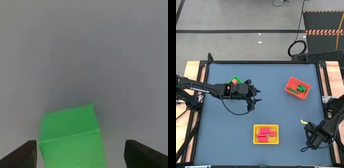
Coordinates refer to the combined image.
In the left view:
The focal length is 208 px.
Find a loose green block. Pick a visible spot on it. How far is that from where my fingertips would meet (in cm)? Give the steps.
Where the fingertips would meet: pixel (81, 147), depth ≈ 10.9 cm
Loose green block: pixel (73, 145), depth ≈ 10.2 cm
Ahead = object depth - fingertip depth = 10.2 - 10.9 = -0.7 cm
Right of the fingertips ≈ -0.5 cm
Down from the fingertips ≈ -0.2 cm
Straight-line distance = √(ahead² + right² + down²) = √((-0.7)² + (-0.5)² + (-0.2)²) = 0.9 cm
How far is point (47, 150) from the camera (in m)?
0.103
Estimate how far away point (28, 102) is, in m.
0.123
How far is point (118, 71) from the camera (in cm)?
11.2
